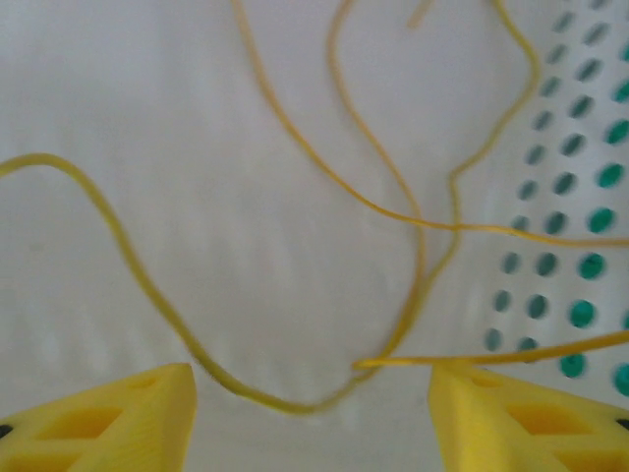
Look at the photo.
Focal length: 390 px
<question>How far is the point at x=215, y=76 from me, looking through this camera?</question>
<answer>14.1 centimeters</answer>
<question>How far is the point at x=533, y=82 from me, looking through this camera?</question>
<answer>16.5 centimeters</answer>
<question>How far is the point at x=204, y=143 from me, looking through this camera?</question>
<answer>13.9 centimeters</answer>
